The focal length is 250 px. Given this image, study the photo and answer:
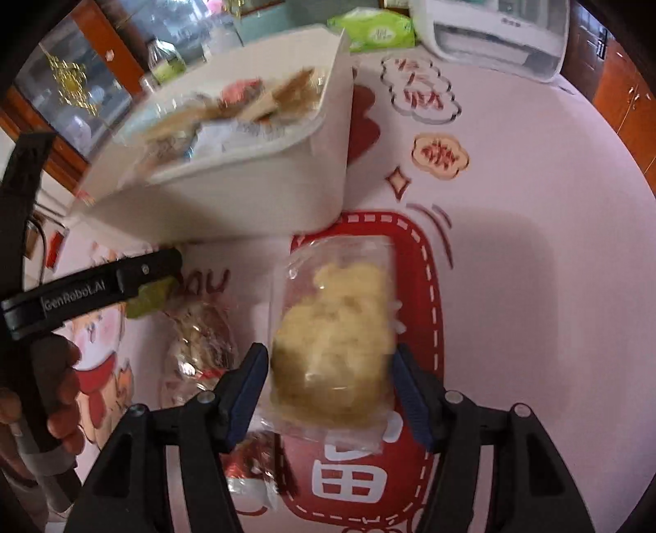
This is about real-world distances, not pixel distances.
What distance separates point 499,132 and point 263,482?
34.7 cm

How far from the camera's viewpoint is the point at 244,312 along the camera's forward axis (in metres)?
0.16

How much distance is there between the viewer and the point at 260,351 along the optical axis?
0.351 ft

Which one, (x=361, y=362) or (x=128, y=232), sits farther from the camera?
(x=128, y=232)

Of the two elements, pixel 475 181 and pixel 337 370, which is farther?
pixel 475 181

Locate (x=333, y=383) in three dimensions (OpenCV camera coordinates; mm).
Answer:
(2, 45, 105)

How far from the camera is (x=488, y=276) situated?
0.14m

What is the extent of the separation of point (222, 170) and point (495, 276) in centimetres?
16.7

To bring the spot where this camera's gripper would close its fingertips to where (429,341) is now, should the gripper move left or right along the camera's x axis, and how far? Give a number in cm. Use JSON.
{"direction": "right", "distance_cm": 5.6}

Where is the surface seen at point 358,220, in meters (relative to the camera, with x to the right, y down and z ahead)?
(0.021, -0.043, 0.168)

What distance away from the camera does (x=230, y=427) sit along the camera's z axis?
2.61 inches

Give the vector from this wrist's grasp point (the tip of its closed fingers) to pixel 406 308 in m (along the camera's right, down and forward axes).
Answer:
(0.044, -0.021, 0.013)

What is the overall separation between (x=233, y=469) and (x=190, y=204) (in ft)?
0.53

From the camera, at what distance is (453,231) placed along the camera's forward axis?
0.496ft

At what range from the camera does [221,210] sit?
0.463 ft

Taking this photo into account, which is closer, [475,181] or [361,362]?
[361,362]

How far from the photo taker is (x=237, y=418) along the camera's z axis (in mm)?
73

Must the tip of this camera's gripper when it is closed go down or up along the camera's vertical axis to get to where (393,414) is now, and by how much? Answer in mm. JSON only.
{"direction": "down", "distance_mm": 37}

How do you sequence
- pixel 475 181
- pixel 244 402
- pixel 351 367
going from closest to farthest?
pixel 244 402 → pixel 351 367 → pixel 475 181

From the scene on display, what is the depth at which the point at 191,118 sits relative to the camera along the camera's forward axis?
18.6 cm

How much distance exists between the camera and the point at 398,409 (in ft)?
0.41

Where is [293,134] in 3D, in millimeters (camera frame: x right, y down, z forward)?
(-14, -58, 86)

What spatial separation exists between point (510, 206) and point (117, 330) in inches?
14.82

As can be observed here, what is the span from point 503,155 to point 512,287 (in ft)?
0.42

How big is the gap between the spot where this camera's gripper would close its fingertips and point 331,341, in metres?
0.02

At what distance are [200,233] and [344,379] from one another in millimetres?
155

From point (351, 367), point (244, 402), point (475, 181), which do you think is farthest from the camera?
point (475, 181)
